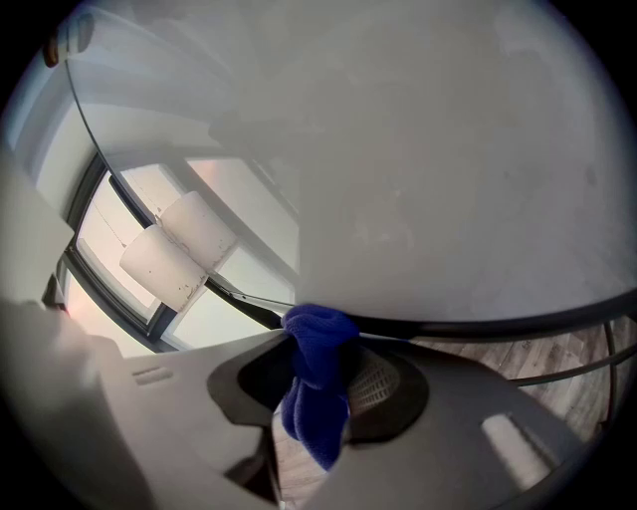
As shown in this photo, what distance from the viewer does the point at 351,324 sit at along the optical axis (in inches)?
3.68

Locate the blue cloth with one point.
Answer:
[319, 389]

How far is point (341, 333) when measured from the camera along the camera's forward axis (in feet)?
0.293
